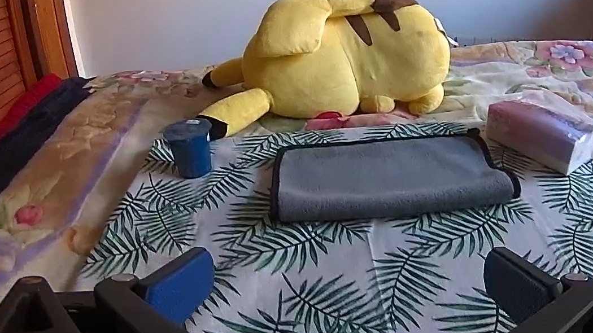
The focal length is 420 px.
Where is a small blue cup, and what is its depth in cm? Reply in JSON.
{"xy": [188, 147], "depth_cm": 51.1}
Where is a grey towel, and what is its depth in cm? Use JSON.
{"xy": [388, 178], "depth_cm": 50.6}
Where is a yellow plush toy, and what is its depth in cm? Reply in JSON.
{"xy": [348, 62], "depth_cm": 71.3}
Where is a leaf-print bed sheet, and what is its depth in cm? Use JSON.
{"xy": [348, 271], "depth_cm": 38.4}
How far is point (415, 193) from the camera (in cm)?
46.1
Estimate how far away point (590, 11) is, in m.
1.665
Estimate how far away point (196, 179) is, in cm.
53.5
